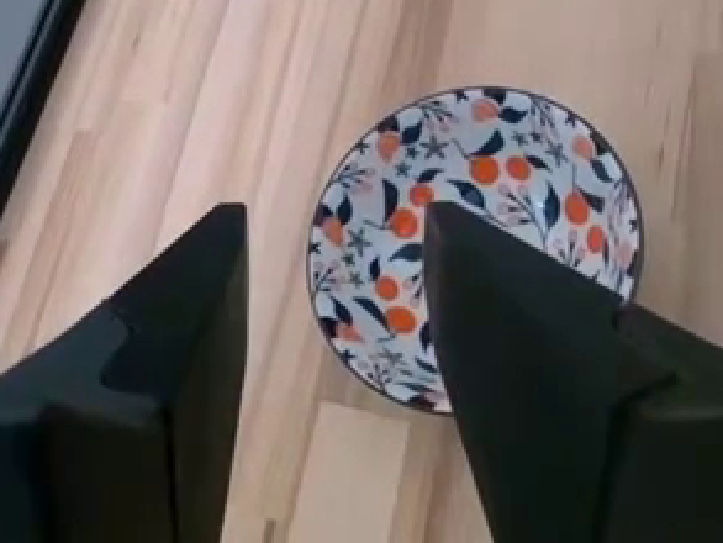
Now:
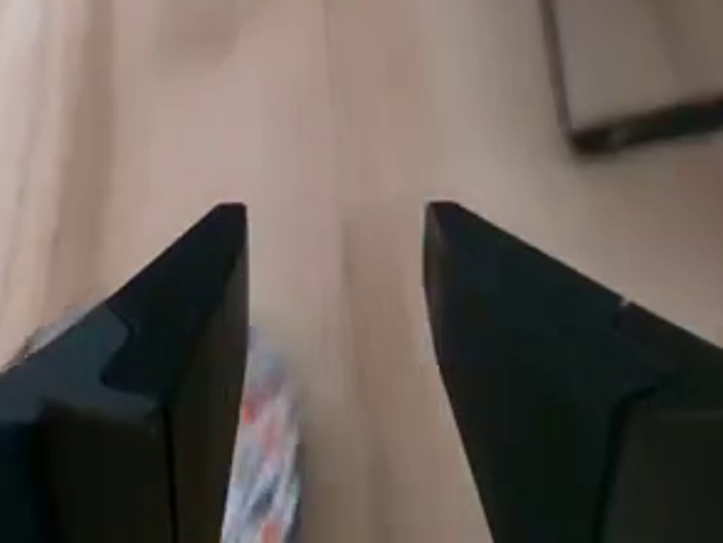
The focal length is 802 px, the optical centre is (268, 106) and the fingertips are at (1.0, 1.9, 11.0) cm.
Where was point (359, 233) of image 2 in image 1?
[713, 72]
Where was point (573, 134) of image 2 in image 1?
out of view
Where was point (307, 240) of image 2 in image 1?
[655, 66]
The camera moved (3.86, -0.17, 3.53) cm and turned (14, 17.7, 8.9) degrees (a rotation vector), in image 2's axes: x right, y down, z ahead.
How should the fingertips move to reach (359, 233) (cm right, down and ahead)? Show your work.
Match in image 1: (713, 72)
Lens distortion: small
Corrected for the turn = (713, 72) rotated by (-14, -17.7, -8.9) degrees = (437, 220)
Shift in x = 437 − 359 = 78 px
Pixels from centre = 437 − 268 = 169 px
Depth = (focal length × move right − pixels from centre × move ahead) ÷ shift = (802 × 3.86 − 169 × 3.53) ÷ 78 = (3095.72 − 596.57) ÷ 78 = 2499.15 ÷ 78 = 32.0 cm
Right of the camera = (x − centre x) × depth ÷ focal length = (359 − 268) × 32.0 ÷ 802 = 3.6 cm
Down from the camera = (y − centre y) × depth ÷ focal length = (233 − 106) × 32.0 ÷ 802 = 5.1 cm
From the fingertips = (right, down, depth) − fingertips = (3.6, 5.1, 32.0) − (1.0, 1.9, 11.0) = (2.6, 3.2, 21.0) cm
Between the fingers? no
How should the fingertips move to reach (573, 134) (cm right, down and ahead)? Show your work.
Match in image 1: out of view, so can't triangulate
Estimated depth ≈ 29.8 cm
Right of the camera = (x − centre x) × depth ÷ focal length = (573 − 268) × 29.8 ÷ 802 = 11.3 cm
Down from the camera = (y − centre y) × depth ÷ focal length = (134 − 106) × 29.8 ÷ 802 = 1.0 cm
From the fingertips = (right, down, depth) − fingertips = (11.3, 1.0, 29.8) − (1.0, 1.9, 11.0) = (10.3, -0.9, 18.8) cm
Between the fingers? no
